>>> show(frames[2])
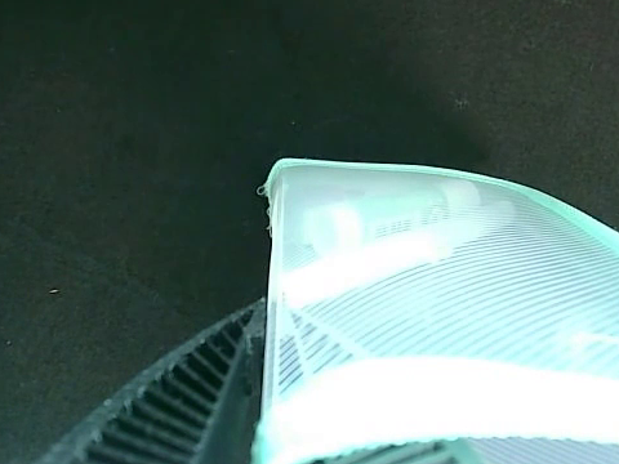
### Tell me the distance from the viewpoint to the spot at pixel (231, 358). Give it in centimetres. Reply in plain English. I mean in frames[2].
11.8 cm, roughly.

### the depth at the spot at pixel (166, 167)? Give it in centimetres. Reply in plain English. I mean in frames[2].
It's roughly 19.4 cm from the lens.

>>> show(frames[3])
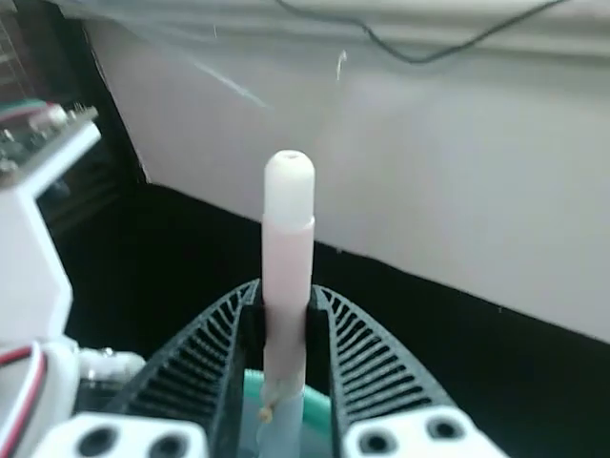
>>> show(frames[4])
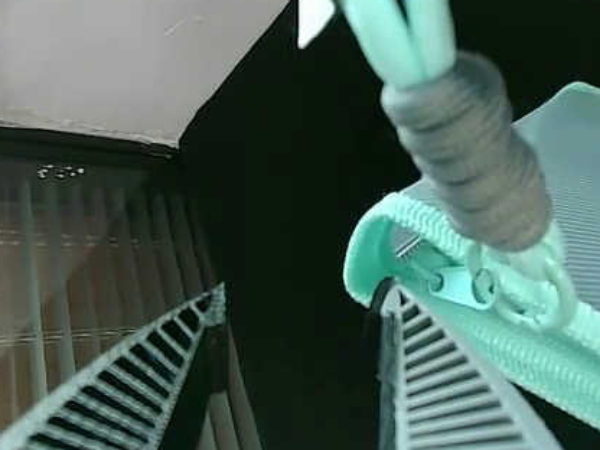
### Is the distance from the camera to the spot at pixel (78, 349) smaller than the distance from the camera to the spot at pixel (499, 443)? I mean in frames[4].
Nope

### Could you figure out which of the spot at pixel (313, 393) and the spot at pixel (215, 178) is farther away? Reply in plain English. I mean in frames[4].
I'd go with the spot at pixel (215, 178).

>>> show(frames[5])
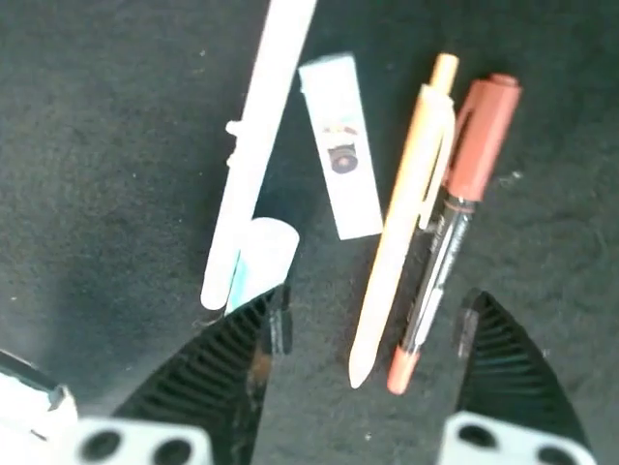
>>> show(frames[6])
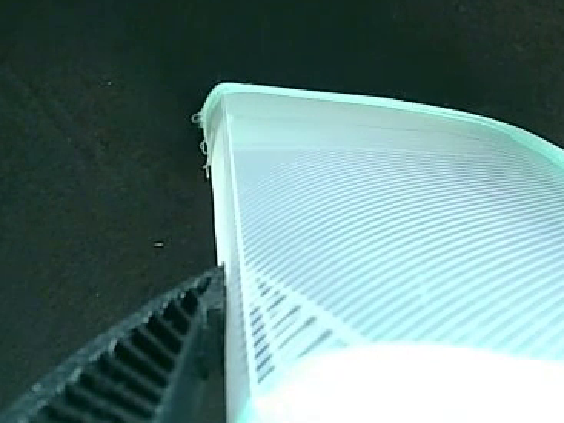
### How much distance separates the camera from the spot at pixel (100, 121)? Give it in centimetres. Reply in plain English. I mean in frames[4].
58.8 cm from the camera.

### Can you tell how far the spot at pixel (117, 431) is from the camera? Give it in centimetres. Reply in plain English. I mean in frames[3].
The camera is 7.3 cm from the spot at pixel (117, 431).

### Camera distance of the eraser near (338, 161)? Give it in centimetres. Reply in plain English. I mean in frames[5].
16.8 cm, roughly.

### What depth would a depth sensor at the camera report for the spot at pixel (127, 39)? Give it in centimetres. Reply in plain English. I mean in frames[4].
Its depth is about 52.3 cm.

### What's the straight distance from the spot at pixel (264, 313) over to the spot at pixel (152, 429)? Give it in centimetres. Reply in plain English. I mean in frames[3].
My estimate is 5.6 cm.

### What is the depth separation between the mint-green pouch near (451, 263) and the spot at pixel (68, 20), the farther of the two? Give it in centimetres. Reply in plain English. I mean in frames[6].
Roughly 3.6 cm farther from the camera.

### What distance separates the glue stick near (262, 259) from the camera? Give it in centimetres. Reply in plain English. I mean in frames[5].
Estimated at 17.7 cm.

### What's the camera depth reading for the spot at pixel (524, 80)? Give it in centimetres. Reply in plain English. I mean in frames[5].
Roughly 15.9 cm from the viewpoint.

